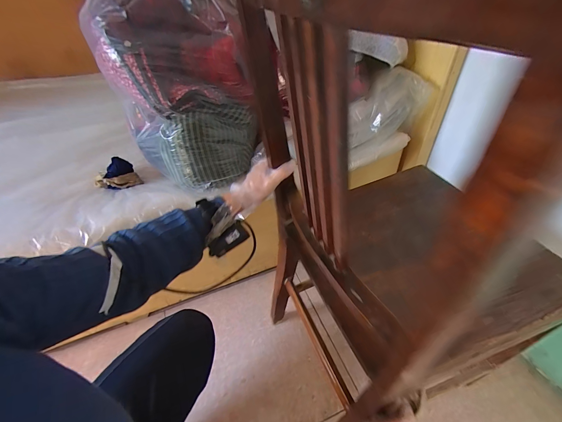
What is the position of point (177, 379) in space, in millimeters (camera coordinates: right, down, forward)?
(-223, 363, 572)

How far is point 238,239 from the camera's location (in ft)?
1.50

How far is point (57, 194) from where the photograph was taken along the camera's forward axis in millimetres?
742

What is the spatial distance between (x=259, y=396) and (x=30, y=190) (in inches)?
34.86

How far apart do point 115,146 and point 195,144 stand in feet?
1.45

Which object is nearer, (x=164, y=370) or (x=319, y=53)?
(x=319, y=53)

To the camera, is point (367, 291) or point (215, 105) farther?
point (215, 105)

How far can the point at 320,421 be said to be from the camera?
70.7 cm

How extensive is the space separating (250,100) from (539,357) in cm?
104.3

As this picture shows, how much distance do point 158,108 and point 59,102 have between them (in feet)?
3.40

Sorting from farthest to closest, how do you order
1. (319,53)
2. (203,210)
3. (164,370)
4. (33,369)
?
(164,370), (203,210), (33,369), (319,53)

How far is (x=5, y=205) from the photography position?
0.72m

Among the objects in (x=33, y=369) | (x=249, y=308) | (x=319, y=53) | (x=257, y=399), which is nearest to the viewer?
(x=319, y=53)

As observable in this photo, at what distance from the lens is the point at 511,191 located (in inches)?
4.08

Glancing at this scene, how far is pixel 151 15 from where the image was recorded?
0.57m

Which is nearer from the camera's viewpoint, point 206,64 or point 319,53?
point 319,53

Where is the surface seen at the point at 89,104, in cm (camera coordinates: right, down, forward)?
(-80.3, -44.9, 111.2)

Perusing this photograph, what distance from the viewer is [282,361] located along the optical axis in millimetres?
804

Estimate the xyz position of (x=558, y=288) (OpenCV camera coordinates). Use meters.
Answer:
(0.451, 0.126, 0.431)

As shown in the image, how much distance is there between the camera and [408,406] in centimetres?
41.2

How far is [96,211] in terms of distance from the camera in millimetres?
658

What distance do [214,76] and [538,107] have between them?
0.64 m

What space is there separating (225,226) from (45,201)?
592 mm
